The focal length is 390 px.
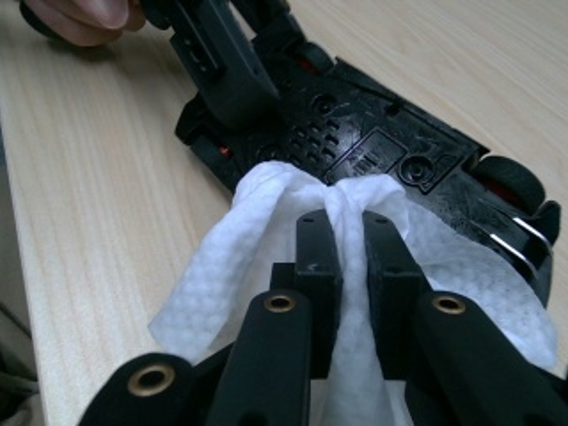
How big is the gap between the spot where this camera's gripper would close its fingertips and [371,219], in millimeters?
21

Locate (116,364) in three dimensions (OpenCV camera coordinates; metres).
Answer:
(-0.051, 0.046, 0.120)

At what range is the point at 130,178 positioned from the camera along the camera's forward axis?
167 mm

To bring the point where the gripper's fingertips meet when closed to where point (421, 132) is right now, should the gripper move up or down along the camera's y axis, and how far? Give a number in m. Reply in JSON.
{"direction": "up", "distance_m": 0.033}

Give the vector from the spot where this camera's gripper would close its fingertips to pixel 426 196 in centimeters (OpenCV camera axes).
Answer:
(2.5, -1.1, -0.7)

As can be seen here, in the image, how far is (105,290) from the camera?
0.441 feet

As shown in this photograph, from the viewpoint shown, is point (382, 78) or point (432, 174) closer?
point (432, 174)

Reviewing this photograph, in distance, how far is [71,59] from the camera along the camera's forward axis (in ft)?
0.712

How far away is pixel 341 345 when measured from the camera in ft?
0.246

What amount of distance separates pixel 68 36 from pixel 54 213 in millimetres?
103

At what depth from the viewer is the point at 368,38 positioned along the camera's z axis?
268 millimetres

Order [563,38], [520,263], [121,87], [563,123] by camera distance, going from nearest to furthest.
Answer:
[520,263] → [121,87] → [563,123] → [563,38]

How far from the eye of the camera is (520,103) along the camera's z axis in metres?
0.235

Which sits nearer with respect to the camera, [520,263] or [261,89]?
[520,263]

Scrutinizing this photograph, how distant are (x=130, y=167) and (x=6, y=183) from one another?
7.13 inches

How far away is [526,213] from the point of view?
9.7 centimetres

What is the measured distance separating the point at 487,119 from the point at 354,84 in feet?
0.379

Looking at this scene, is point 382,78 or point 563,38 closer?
point 382,78

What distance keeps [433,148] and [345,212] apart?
4.3 centimetres

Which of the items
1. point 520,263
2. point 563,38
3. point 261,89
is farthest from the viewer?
point 563,38

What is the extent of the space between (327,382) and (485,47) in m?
0.295

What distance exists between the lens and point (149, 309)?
0.431ft

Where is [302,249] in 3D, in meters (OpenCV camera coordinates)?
(0.004, 0.007, 0.076)

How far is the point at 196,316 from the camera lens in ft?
0.252

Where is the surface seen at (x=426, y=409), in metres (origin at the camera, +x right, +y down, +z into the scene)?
(0.024, 0.032, 0.062)

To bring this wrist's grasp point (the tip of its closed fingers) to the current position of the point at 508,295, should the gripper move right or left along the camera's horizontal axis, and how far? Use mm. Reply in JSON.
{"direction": "right", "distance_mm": 38}
